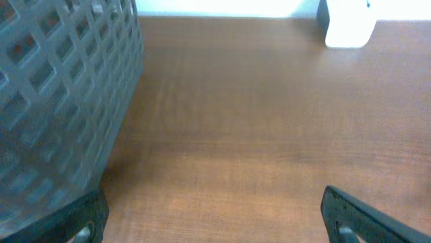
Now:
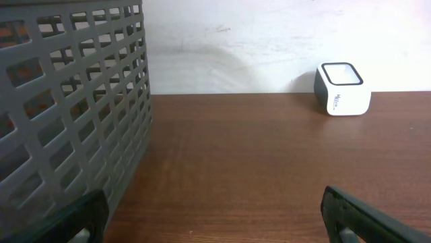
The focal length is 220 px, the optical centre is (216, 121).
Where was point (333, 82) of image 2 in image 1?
[336, 6]
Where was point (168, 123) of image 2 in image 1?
[160, 50]
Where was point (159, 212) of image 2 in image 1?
[156, 139]
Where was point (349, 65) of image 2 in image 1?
out of view
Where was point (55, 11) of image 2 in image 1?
out of view
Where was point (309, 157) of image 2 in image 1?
[299, 91]
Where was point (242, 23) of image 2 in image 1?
out of view
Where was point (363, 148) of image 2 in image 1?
[352, 84]
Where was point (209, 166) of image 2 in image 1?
[202, 97]
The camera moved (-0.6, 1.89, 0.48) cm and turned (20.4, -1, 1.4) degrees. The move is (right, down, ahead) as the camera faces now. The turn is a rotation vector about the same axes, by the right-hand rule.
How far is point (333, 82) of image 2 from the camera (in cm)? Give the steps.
In image 1: (336, 6)
Lens distortion: small
With the camera's turn undone = (336, 6) rotated by (-20.4, 1, -1.4) degrees = (326, 90)
Shift in y = 90 - 82 = 8 px, too small to triangulate
Depth by eye ≈ 48.4 cm
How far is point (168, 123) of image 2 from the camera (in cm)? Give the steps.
In image 1: (160, 50)
Lens distortion: small
With the camera's turn undone = (160, 50) rotated by (-20.4, 1, -1.4) degrees = (166, 132)
Shift in y = 132 - 123 = 9 px, too small to triangulate
Depth by eye ≈ 50.0 cm
